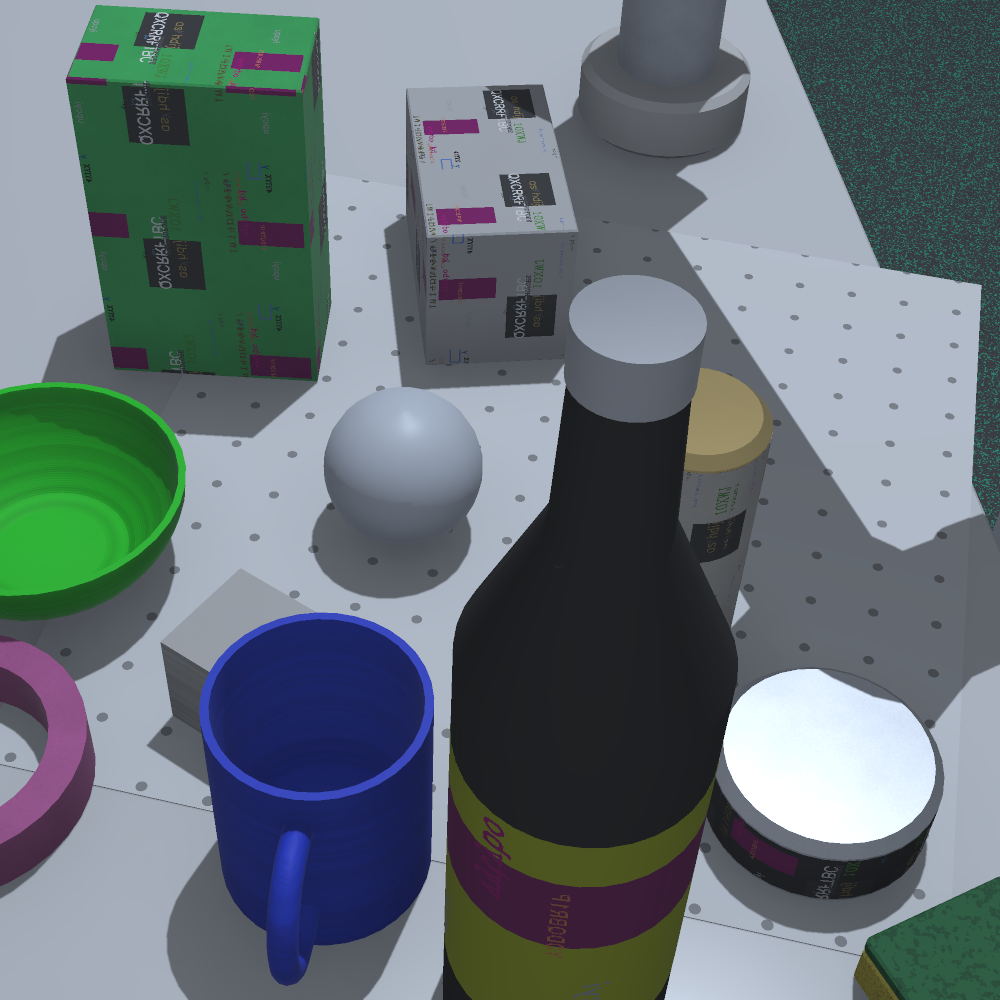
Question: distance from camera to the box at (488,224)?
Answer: The depth is 75.5 cm.

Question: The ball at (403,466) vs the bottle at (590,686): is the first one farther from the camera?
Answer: yes

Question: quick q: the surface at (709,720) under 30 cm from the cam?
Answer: no

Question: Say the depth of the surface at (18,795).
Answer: It's roughly 60.0 cm from the lens.

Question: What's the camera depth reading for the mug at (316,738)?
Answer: Close to 62.5 cm.

